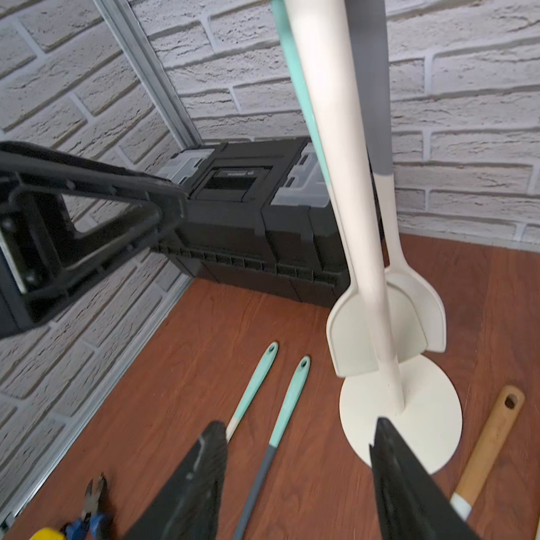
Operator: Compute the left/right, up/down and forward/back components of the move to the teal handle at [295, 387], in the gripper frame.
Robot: 9 mm left, then 239 mm down, then 241 mm forward
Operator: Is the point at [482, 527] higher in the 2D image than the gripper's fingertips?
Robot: Nope
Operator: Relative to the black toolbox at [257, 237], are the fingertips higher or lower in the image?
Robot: Lower
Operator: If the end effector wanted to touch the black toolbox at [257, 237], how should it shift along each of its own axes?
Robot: 61 mm left, then 63 mm down, then 316 mm forward
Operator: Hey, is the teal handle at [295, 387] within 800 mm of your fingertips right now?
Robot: Yep
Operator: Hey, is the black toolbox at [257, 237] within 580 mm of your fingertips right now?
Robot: Yep
